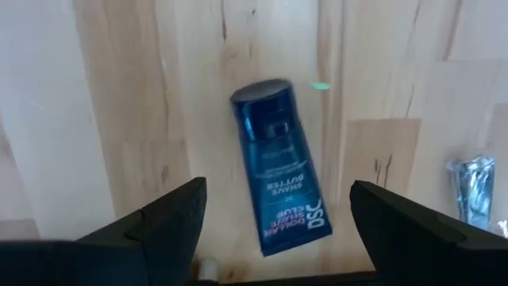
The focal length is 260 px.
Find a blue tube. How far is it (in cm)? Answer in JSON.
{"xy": [279, 176], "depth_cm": 12.7}
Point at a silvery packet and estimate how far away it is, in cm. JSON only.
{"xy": [475, 187], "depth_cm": 15.0}
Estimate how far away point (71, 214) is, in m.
0.143
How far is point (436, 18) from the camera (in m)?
0.129
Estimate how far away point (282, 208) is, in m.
0.140
